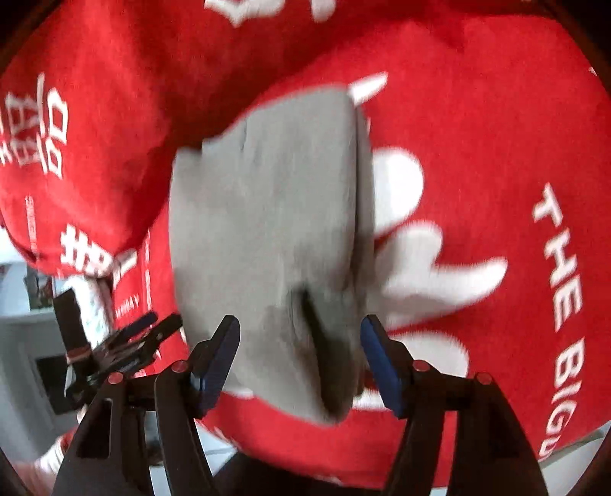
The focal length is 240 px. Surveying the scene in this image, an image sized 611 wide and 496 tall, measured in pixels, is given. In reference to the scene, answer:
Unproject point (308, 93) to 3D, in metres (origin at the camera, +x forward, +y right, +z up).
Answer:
(0.161, 0.007, 0.139)

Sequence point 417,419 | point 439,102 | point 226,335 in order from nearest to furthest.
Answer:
1. point 417,419
2. point 226,335
3. point 439,102

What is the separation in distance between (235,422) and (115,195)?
417 millimetres

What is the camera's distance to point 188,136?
0.260 m

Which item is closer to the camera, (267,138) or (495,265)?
(495,265)

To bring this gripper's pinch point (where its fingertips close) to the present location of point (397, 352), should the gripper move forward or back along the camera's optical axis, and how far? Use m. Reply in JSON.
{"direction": "back", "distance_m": 0.046}

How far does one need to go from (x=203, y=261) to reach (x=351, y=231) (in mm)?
147

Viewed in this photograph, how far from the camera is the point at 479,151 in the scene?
4.76 inches

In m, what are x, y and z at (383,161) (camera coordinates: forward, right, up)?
(0.159, 0.063, 0.074)

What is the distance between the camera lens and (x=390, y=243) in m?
0.153

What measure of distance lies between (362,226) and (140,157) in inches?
12.36

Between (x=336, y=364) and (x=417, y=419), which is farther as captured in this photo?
(x=336, y=364)

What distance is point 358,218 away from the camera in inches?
5.90

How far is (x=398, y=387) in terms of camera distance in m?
0.067

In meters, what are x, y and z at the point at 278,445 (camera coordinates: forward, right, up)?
(0.221, -0.026, -0.226)

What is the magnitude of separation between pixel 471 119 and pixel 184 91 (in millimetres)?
277

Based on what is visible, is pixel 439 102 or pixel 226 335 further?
pixel 439 102

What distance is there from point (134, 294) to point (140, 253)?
132mm

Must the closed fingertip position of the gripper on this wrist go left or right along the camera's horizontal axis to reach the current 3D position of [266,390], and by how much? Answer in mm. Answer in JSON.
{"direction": "left", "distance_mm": 28}

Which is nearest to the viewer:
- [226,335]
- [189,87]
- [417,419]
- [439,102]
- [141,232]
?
[417,419]

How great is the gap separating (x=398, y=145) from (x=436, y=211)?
5.9 cm

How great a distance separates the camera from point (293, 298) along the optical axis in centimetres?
15.2

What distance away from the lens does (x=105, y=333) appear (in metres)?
0.691

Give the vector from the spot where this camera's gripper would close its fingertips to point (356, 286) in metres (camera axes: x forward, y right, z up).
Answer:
(0.021, 0.036, 0.019)

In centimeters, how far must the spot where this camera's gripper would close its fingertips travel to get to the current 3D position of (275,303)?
3.9

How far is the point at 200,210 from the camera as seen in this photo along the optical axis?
21.6 centimetres

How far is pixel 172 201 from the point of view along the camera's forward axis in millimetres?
241
